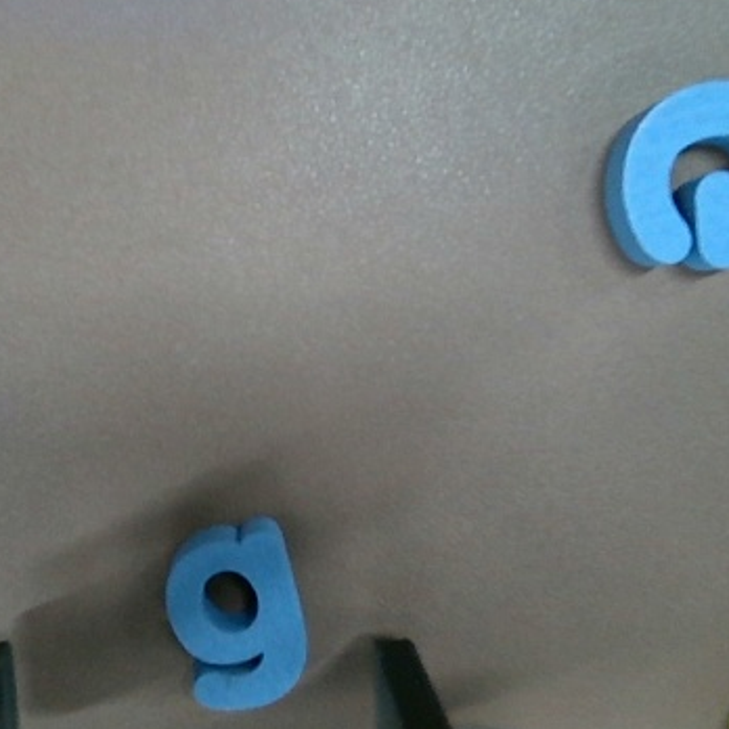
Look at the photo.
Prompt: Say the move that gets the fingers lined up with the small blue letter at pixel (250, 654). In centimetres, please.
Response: You'd go 1.1 centimeters right and 1.2 centimeters up.

